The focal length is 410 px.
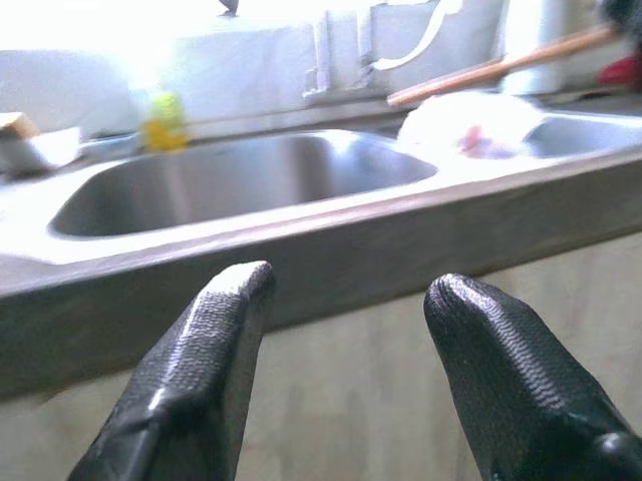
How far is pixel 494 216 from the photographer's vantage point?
0.34m

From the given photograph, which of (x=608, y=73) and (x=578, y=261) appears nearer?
(x=578, y=261)

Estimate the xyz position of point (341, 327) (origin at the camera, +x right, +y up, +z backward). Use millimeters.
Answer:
(16, -77, -363)

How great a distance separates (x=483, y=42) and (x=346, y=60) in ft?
1.11

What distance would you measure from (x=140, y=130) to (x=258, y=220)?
1.697ft

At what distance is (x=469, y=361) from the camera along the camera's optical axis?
3.18 inches

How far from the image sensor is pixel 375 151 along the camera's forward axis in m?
0.65

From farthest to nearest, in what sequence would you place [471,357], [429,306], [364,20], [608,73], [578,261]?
[608,73] → [364,20] → [578,261] → [429,306] → [471,357]

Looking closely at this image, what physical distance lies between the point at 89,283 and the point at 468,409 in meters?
0.25

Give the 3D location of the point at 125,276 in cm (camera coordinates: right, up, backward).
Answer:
(-12.9, -2.3, -26.5)

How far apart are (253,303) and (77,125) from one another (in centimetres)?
77.8

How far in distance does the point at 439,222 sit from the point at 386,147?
319 millimetres

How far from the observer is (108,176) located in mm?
610

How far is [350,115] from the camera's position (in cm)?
86.0

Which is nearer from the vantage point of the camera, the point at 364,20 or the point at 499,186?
the point at 499,186

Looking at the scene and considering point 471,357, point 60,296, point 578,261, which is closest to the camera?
point 471,357

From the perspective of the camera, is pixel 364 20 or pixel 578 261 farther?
pixel 364 20

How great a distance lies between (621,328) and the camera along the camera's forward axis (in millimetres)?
486

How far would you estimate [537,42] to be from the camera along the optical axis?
780mm

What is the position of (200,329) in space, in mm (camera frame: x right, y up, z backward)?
(-20, -15, -68)

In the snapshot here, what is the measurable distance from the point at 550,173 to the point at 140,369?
387mm

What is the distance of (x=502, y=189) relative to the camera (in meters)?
0.34

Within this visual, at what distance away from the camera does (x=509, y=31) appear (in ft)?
2.81
